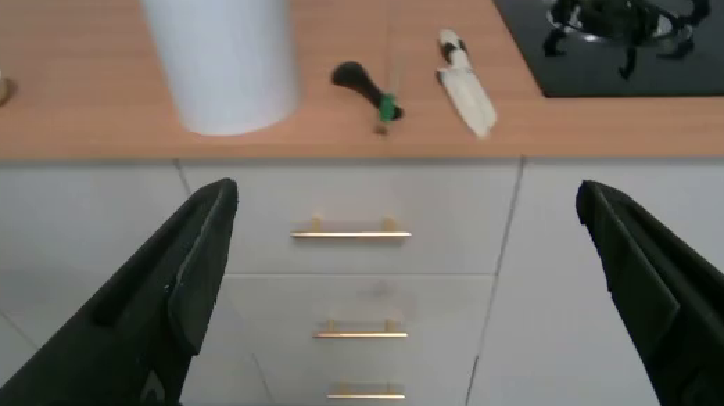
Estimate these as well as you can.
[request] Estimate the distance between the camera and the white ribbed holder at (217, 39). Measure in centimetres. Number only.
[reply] 42.7
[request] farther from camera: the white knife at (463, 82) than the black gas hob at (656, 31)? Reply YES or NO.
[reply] NO
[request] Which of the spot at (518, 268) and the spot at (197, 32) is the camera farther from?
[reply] spot at (518, 268)
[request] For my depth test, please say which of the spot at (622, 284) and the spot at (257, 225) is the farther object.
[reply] spot at (257, 225)
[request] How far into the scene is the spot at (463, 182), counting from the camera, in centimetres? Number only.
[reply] 51.2
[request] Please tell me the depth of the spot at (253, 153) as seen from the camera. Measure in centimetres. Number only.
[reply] 48.4
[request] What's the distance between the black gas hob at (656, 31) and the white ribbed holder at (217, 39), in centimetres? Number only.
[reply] 60.5
